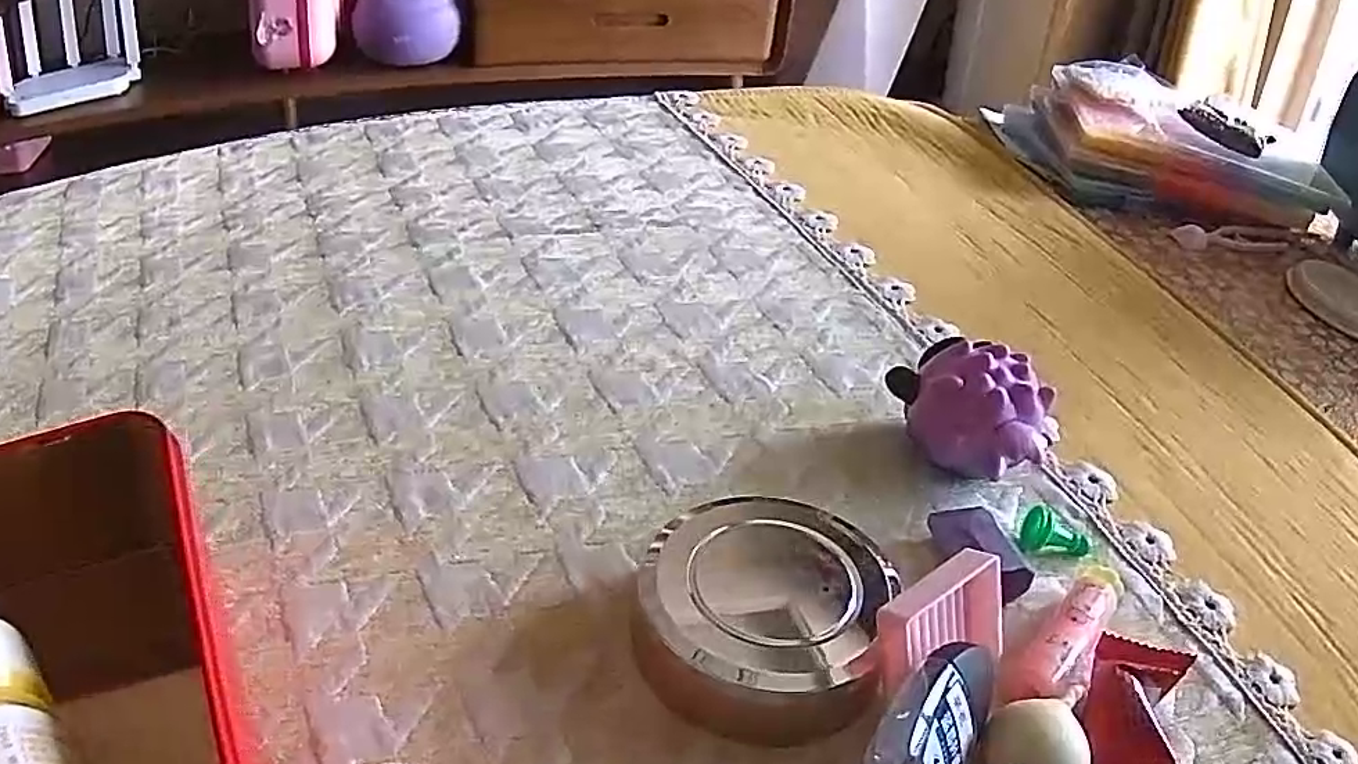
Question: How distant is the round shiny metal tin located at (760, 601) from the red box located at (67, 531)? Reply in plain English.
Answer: Close to 208 mm.

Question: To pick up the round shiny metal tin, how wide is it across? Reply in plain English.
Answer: Maybe 66 mm.

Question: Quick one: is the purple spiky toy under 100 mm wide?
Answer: yes

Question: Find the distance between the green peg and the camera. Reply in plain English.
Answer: 341 mm, roughly.

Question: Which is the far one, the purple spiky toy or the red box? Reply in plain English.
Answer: It's the purple spiky toy.

